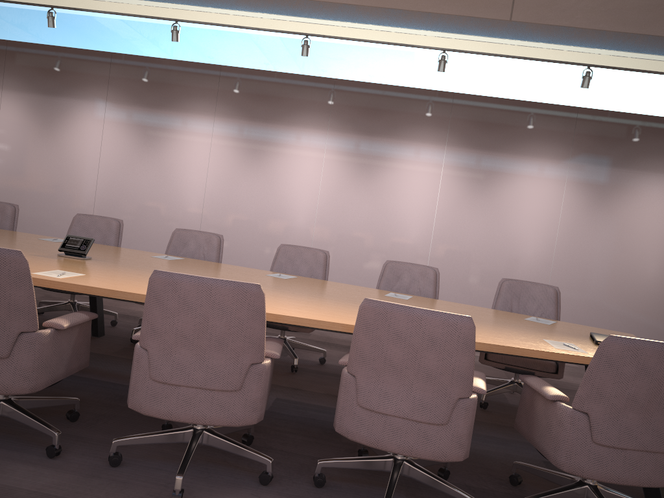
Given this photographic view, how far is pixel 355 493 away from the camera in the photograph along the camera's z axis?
2.69 metres

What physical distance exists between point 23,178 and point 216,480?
23.0 ft

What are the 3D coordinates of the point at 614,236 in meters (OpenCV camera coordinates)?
(3.56, -0.16, 7.25)

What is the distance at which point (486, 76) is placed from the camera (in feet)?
25.1

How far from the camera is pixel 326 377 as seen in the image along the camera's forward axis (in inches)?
177

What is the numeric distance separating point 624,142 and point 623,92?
0.78 metres

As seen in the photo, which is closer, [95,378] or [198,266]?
[95,378]

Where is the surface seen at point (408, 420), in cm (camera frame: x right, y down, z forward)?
(32, 71, 239)

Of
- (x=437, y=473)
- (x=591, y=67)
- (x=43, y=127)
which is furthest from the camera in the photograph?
(x=43, y=127)

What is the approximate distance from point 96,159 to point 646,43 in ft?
22.7

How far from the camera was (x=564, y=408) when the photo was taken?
2492 millimetres

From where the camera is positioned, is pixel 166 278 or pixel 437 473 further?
pixel 437 473

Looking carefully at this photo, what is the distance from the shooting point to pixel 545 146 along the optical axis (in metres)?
7.30

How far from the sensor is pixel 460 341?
232 centimetres

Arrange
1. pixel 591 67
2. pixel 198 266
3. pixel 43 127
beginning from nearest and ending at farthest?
pixel 198 266 → pixel 591 67 → pixel 43 127

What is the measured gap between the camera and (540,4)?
4425 millimetres

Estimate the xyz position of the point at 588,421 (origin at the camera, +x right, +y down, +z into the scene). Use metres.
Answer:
(1.09, 0.73, 2.43)

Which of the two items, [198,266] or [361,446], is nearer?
[361,446]

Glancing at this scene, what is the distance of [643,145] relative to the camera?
23.5 feet

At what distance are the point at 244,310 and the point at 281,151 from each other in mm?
5542

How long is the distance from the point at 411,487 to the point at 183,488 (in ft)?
3.59

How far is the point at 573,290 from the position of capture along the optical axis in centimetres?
734

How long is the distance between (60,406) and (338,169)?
200 inches
